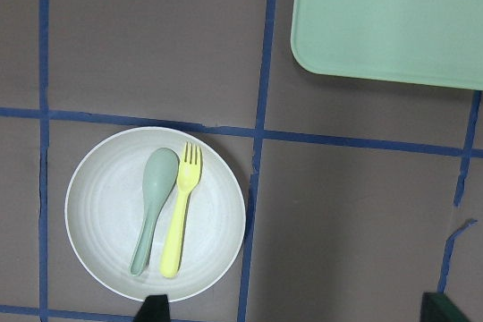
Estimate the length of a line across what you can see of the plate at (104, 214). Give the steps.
Actual span ≈ 20.2 cm
Edge pixels: (64, 214), (245, 214)
Span in the image = 245 - 64 = 181 px
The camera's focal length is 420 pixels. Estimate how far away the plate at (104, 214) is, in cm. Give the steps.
Depth = focal length × actual span / span in the image = 420 × 20.2 / 181 = 46.9 cm
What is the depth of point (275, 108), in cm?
46.7
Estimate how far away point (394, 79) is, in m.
0.456
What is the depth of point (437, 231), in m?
0.495
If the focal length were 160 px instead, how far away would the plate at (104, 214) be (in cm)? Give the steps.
Depth = focal length × actual span / span in the image = 160 × 20.2 / 181 = 17.9 cm
